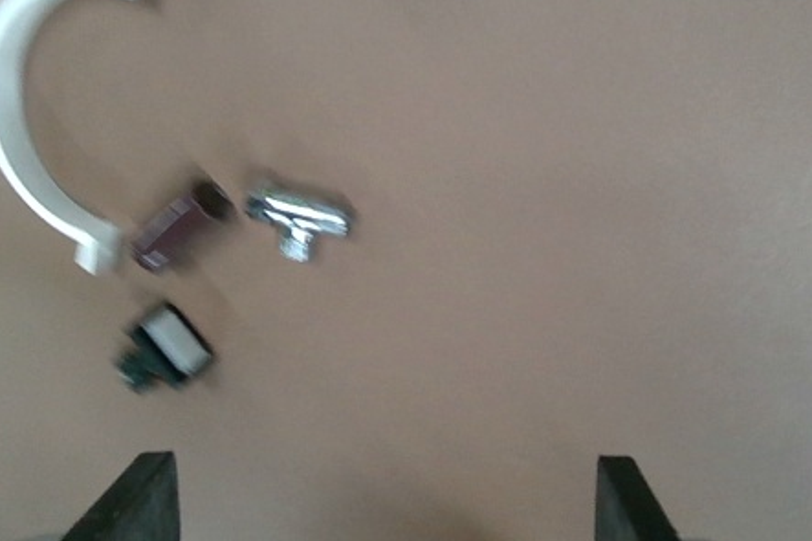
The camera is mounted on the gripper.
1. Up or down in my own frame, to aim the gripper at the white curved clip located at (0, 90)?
up
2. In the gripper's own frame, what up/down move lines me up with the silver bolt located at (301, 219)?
up by 0.045 m
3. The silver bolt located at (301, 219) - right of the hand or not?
no
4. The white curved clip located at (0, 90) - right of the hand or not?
no
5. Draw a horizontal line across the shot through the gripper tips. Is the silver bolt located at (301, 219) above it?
yes
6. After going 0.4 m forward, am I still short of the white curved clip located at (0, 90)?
no
